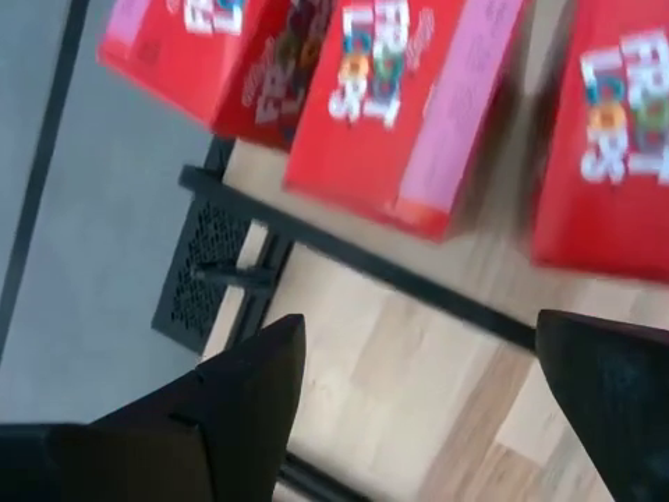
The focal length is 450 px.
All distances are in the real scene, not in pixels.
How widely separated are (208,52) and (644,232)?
11.3cm

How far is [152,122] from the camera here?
150.1 centimetres

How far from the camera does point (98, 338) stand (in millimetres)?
1644

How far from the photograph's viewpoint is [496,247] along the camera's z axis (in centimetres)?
21.4

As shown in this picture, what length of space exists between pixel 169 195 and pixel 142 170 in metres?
0.130

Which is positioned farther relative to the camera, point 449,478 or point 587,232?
point 449,478

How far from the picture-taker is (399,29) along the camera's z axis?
0.340ft

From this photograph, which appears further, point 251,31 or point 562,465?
point 562,465

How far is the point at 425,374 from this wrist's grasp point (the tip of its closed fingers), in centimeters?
29.1

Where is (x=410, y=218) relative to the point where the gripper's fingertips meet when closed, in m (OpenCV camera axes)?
(-0.003, -0.028, -0.002)

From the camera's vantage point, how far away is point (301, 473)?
1.369 ft

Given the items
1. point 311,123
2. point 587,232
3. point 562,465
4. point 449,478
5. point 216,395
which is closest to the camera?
point 216,395

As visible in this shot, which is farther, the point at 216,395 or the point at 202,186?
the point at 202,186

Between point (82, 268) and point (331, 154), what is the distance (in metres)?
1.765

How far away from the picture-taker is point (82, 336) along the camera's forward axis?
1667 mm

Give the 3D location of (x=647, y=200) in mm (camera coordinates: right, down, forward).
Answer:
(64, -11, 87)

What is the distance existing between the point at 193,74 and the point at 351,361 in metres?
0.321

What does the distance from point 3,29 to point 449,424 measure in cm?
203.2

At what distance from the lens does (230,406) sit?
6.7cm

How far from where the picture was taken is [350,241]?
209 mm

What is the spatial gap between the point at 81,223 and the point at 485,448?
64.16 inches

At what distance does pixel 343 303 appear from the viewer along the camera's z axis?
402mm

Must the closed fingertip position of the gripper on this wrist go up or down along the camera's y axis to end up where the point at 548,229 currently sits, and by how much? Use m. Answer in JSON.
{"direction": "up", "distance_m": 0.025}

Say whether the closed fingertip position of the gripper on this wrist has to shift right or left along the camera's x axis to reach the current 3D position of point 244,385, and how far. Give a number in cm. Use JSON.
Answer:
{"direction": "left", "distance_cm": 3.5}

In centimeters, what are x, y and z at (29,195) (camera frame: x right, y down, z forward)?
(-107.9, -19.6, 170.8)

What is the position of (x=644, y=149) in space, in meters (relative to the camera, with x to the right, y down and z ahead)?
(0.063, -0.021, 0.086)

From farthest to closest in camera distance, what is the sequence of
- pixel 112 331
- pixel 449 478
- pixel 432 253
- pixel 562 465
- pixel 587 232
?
pixel 112 331 > pixel 449 478 > pixel 562 465 > pixel 432 253 > pixel 587 232
